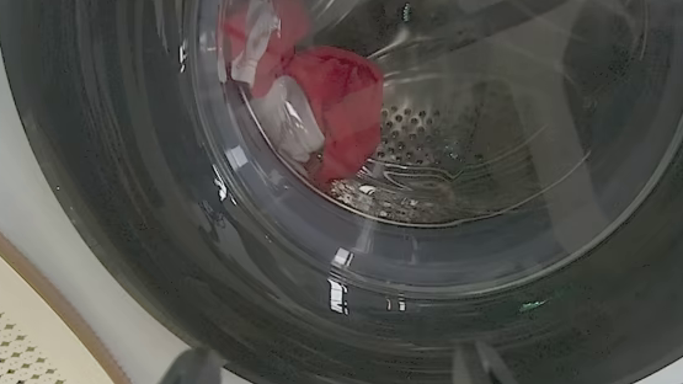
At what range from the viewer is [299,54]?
0.498 m

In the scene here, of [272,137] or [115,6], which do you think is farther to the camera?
[272,137]

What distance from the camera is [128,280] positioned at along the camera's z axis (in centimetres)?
42.3

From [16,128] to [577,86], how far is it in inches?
14.88

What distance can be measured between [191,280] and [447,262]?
18.9cm

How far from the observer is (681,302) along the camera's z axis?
0.376 metres

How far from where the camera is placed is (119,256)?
415 millimetres

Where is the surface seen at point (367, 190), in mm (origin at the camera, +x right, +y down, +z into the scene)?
(22, 0, 503)

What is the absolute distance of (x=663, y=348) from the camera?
382mm

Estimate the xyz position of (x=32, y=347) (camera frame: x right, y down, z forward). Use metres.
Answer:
(-0.257, 0.129, 0.485)

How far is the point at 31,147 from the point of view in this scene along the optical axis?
39.3 cm

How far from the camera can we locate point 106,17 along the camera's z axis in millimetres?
357

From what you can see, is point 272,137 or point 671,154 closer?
point 671,154

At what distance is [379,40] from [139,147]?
0.652 ft

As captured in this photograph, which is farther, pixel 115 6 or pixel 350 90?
pixel 350 90

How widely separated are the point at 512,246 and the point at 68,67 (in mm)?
312

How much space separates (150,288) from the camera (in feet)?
1.387

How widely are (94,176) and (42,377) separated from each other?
8.59 inches

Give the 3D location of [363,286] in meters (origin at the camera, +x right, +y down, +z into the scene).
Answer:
(0.017, 0.072, 0.450)

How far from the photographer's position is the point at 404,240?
0.479 metres

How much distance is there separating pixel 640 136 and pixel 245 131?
27.4cm
